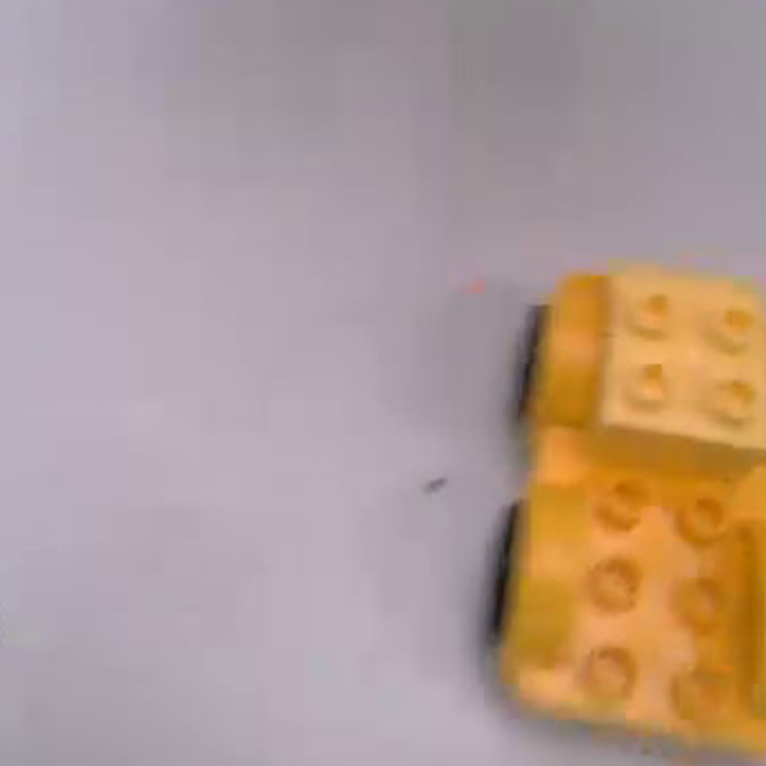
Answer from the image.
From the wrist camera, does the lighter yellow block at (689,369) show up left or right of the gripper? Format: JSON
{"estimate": "right"}

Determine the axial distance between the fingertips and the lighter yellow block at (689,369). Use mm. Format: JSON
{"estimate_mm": 68}

